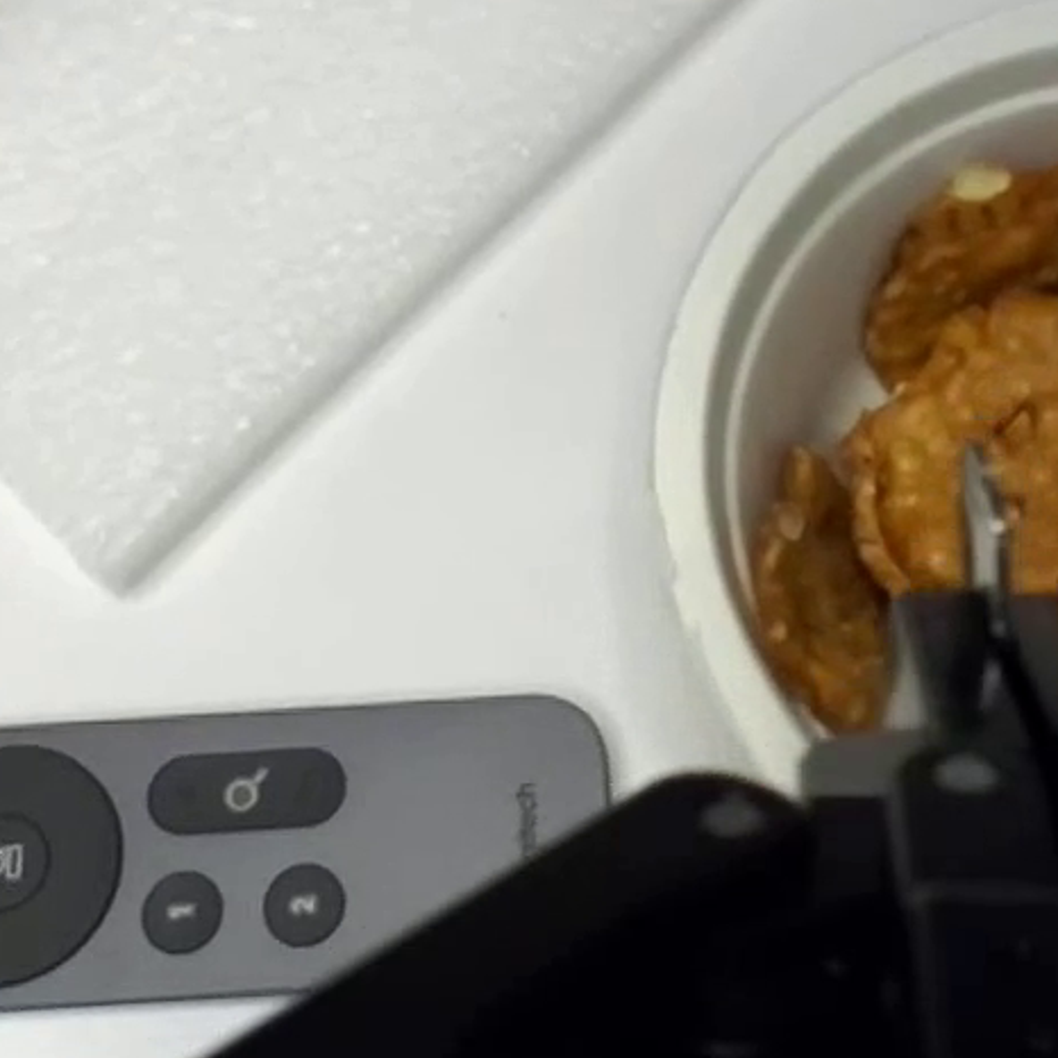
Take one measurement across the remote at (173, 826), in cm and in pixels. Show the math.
True size ≈ 4.6 cm
Endpoints: (167, 718), (184, 999)
Size in the image = sqrt((184 - 167)^2 + (999 - 718)^2) = 282 px
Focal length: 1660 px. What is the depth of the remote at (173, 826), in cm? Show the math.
Distance = focal length * true size / size in the image = 1660 * 4.6 / 282 = 27.1 cm
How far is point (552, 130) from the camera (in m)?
0.313
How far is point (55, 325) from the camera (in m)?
0.302
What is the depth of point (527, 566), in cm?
29.5
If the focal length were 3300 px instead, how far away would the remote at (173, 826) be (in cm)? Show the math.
Distance = focal length * true size / size in the image = 3300 * 4.6 / 282 = 53.8 cm
